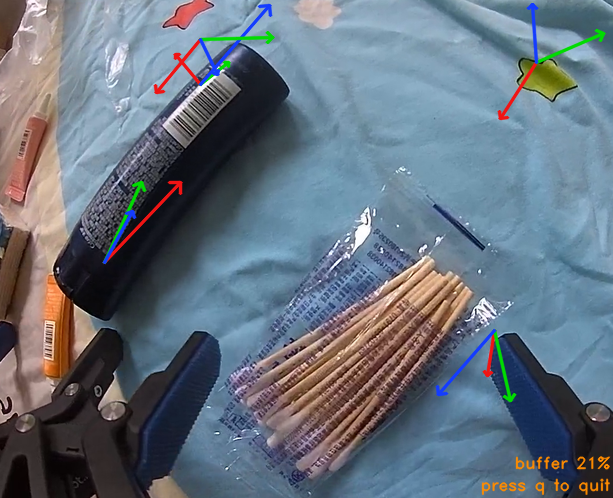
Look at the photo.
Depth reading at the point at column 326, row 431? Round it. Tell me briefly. 12 centimetres from the camera.
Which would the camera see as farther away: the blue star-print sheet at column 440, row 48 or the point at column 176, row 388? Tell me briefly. The blue star-print sheet at column 440, row 48, by depth.
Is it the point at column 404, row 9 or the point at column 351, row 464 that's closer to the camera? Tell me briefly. The closer one is the point at column 351, row 464.
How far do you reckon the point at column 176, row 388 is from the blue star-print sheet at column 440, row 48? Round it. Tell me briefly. It comes to 17 centimetres.
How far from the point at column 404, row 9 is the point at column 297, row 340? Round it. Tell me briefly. Estimated: 16 centimetres.
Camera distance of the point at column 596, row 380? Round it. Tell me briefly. 11 centimetres or so.
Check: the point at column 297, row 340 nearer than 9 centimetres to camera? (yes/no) No.
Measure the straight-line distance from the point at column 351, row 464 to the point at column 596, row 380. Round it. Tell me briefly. ~11 centimetres
